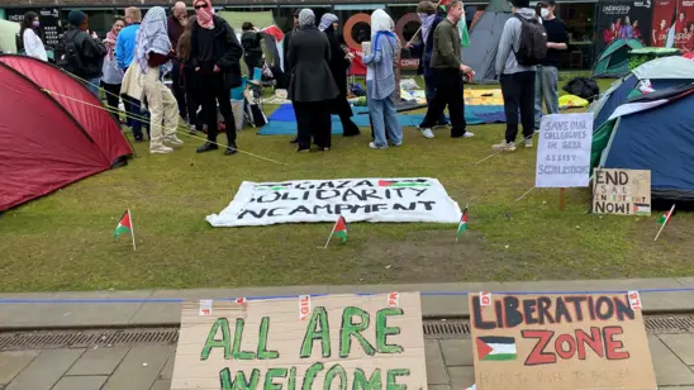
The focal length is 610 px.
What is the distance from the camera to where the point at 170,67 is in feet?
37.7

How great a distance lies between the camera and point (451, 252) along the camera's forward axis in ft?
15.7

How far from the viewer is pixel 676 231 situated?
508cm

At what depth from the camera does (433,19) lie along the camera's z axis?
912 centimetres

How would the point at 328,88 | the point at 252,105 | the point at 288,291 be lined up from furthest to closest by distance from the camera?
1. the point at 252,105
2. the point at 328,88
3. the point at 288,291

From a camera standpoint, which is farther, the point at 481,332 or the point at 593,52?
the point at 593,52

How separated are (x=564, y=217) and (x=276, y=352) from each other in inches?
130

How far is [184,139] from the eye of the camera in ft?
32.3

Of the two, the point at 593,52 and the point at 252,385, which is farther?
the point at 593,52

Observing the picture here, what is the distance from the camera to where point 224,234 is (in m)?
5.35

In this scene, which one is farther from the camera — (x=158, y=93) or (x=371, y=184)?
(x=158, y=93)

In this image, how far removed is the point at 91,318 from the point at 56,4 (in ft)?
61.0

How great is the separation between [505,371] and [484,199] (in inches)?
126

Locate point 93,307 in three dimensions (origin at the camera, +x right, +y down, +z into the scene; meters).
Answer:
(-1.67, 0.74, 4.09)

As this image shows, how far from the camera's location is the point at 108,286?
4.41 metres

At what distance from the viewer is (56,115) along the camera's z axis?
23.7 feet

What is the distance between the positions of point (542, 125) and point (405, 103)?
719 centimetres

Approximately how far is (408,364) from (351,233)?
86.4 inches

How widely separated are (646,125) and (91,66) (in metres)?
8.00

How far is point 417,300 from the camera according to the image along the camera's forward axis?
3302mm

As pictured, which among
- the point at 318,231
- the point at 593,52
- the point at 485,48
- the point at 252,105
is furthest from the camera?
the point at 593,52

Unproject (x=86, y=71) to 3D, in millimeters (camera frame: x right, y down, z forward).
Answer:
(-4030, -1912, 9696)

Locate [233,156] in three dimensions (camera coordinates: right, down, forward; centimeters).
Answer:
(-154, -52, 842)
